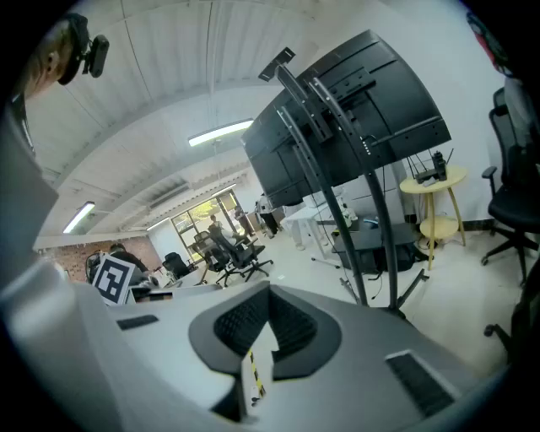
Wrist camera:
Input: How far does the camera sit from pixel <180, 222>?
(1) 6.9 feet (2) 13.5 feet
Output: 2
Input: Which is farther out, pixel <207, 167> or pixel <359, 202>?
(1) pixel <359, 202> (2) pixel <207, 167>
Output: 2
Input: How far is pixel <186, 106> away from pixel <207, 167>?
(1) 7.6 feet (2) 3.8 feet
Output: 1
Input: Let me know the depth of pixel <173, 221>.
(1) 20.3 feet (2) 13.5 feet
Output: 2
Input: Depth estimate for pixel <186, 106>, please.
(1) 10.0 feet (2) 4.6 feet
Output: 2
